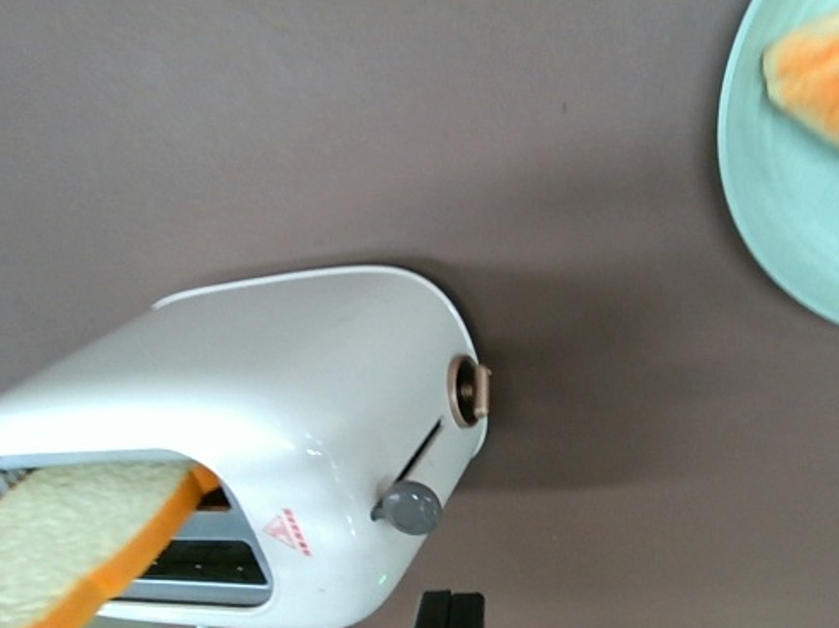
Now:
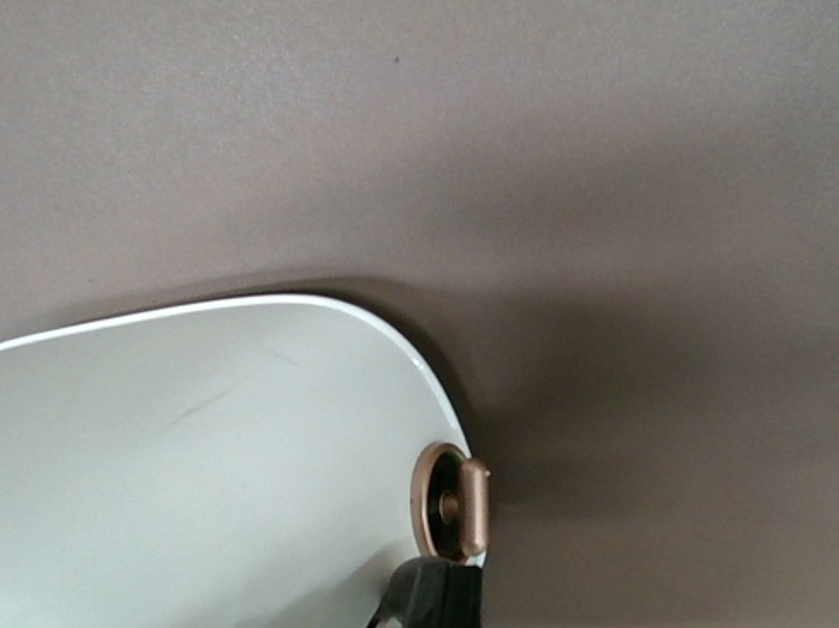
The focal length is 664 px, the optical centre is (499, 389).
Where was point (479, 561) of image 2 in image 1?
[483, 430]
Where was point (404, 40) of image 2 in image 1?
[449, 124]
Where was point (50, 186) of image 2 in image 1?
[221, 194]
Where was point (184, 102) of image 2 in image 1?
[315, 149]
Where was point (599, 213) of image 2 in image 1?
[557, 224]
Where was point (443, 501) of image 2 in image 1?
[464, 389]
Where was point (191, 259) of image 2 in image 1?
[309, 242]
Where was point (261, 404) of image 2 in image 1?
[373, 323]
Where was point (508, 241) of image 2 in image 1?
[505, 238]
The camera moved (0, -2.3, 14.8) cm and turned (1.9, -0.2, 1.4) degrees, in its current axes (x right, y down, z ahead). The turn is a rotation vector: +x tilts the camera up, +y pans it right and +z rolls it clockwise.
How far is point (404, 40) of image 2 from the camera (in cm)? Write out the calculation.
Same point in image 1: (449, 124)
Lens distortion: small
With the camera's turn undone = (449, 124) rotated by (-1.9, 0.2, -1.4) degrees = (446, 151)
Shift in y = 151 − 40 = 111 px
Pixels from centre = 151 − 389 = -238 px
Depth = (focal length × move down − pixels from centre × move ahead) / shift = (664 × (-2.3) − (-238) × 14.8) / 111 = (-1527.2 − (-3522.4)) / 111 = 1995.2 / 111 = 18.0 cm
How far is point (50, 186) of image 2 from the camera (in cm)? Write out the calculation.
Same point in image 1: (221, 194)
Lens distortion: small
With the camera's turn undone = (221, 194) rotated by (-1.9, 0.2, -1.4) degrees = (222, 225)
Shift in x = 222 − 50 = 172 px
Pixels from centre = 222 − 499 = -277 px
Depth = (focal length × move right − pixels from centre × move ahead) / shift = (664 × 0 − (-277) × 14.8) / 172 = (0 − (-4099.6)) / 172 = 4099.6 / 172 = 23.8 cm
